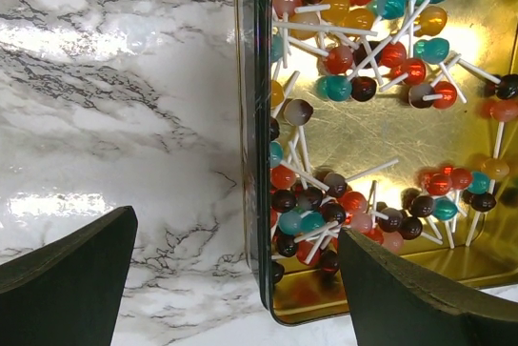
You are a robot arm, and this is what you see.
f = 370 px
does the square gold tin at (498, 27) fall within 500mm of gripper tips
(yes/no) yes
